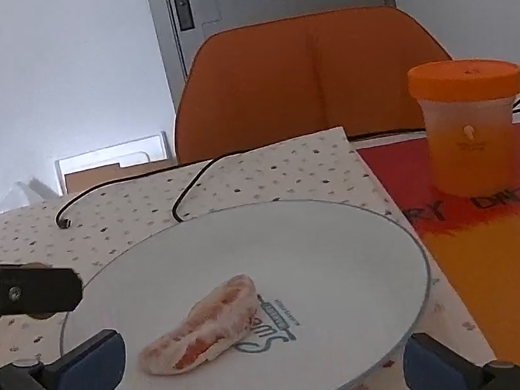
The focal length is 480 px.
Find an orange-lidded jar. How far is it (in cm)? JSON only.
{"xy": [469, 127], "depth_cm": 35.7}
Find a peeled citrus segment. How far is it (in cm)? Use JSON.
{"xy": [201, 334], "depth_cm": 25.4}
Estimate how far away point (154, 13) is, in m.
1.577
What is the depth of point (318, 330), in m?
0.262
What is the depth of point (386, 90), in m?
0.743
